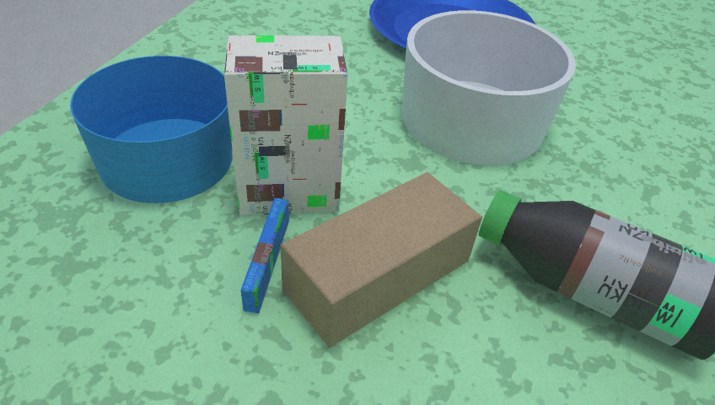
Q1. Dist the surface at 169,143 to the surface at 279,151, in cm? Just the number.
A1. 6.3

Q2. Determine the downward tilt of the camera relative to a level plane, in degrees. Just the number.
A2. 44

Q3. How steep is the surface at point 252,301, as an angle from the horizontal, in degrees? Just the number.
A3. 90

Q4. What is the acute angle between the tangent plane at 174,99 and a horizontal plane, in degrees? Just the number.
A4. 85

